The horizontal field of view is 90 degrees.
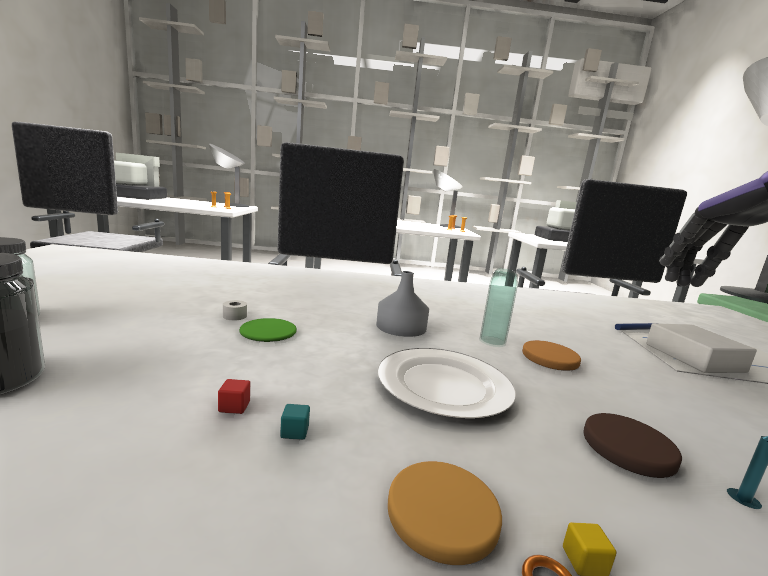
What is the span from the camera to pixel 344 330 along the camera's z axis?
2.406 ft

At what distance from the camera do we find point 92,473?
344mm

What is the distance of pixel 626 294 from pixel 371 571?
519.6 centimetres

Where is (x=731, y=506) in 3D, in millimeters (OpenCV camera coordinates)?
(354, 222, 387)

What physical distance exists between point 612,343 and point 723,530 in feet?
1.661

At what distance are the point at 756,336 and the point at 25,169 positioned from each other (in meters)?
3.024

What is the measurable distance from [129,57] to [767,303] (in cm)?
588.8

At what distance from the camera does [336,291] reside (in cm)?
98.2

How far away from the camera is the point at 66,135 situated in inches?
74.53

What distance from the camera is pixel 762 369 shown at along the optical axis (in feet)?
2.476

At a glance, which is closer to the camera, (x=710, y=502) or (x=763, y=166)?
(x=710, y=502)

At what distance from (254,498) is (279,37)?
4790mm

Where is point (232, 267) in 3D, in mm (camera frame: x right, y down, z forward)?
(-442, -60, 1109)

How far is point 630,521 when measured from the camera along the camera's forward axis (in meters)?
0.355

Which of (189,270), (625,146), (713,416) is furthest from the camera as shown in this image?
(625,146)

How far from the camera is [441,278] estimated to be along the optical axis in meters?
4.587

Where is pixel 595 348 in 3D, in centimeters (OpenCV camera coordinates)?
(43.3, 12.4, 78.0)

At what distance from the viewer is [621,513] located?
0.363 metres

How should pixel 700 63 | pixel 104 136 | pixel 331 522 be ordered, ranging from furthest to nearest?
1. pixel 700 63
2. pixel 104 136
3. pixel 331 522

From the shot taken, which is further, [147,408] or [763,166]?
[763,166]

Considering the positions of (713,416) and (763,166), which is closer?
(713,416)

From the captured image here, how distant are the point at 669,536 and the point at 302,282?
2.860 feet

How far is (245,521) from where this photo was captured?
0.313m
